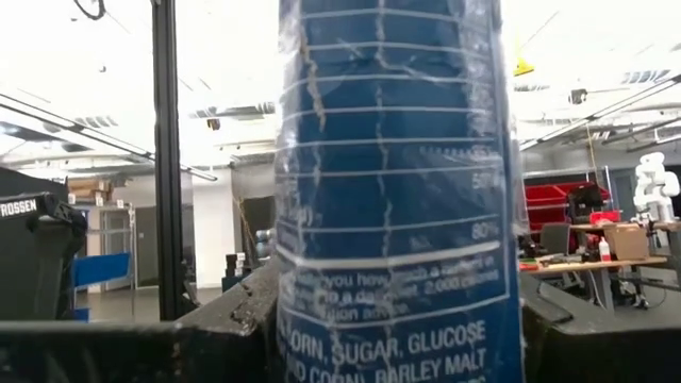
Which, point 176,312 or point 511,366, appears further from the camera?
point 176,312

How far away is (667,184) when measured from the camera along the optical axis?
255.4cm

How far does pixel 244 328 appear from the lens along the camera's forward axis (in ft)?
0.183

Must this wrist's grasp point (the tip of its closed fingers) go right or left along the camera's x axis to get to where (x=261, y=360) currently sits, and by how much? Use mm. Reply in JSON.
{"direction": "left", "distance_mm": 25}

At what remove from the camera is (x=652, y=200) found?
260.4 centimetres

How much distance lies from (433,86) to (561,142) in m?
5.143

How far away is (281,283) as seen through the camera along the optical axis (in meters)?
0.063

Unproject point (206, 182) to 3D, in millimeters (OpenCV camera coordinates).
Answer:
(-1540, -142, 3940)

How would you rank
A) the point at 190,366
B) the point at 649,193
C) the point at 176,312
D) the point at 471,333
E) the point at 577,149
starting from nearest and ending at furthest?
the point at 190,366, the point at 471,333, the point at 176,312, the point at 649,193, the point at 577,149

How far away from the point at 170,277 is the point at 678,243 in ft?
11.232

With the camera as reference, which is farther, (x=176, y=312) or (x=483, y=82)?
(x=176, y=312)

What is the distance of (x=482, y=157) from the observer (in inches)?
2.44

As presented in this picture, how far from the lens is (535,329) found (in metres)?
0.060

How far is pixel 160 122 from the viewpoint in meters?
0.608

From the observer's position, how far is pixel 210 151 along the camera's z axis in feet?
12.927

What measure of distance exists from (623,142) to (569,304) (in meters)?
5.569

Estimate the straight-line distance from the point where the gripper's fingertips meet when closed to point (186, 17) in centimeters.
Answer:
316.3

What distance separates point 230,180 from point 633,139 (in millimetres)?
5046

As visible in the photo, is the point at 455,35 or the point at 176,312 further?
the point at 176,312

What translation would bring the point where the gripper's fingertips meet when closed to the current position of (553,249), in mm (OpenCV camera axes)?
(1885, 468, 2917)

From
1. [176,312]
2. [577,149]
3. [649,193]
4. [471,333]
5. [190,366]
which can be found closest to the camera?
[190,366]

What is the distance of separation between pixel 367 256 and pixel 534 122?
190.74 inches

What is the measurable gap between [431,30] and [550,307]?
5.5cm

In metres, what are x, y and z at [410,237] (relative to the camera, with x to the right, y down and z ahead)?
(0.012, 0.007, 0.059)

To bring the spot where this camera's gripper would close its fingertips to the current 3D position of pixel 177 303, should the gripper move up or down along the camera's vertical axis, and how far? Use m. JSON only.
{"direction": "down", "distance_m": 0.163}

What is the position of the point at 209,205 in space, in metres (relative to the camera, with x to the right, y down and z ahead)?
(-1.496, 0.126, 3.888)

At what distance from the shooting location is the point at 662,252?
266.5 centimetres
